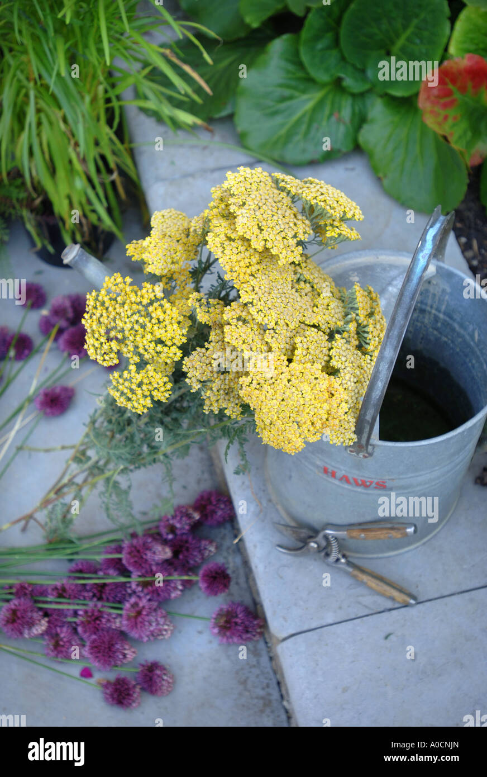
Operator: Estimate depth: the large round green leaf at (x=294, y=108).
A: 3.25 m
B: 1.44 m
C: 4.89 m
D: 2.16 m
Robot: B: 1.44 m
Operator: farther from camera: the black plastic plant pot at (x=61, y=241) or the spot at (x=467, y=44)?
A: the black plastic plant pot at (x=61, y=241)
B: the spot at (x=467, y=44)
Robot: A: the black plastic plant pot at (x=61, y=241)
Operator: If I drew a straight line from the watering can handle at (x=399, y=326) to the pruning shears at (x=341, y=559), how long would it be?
A: 0.41 m
B: 0.20 m
C: 0.60 m
D: 0.29 m
Robot: A: 0.41 m
Operator: Tell me how far into the scene the yellow flower cluster at (x=252, y=321) sits, measured from the camera.
A: 0.97 m
B: 0.44 m
C: 0.66 m
Robot: A: 0.97 m
Operator: Judging by depth only, is the watering can handle at (x=399, y=326) nearer to the viewer than the spot at (x=8, y=596)?
A: No
B: Yes
Robot: B: Yes
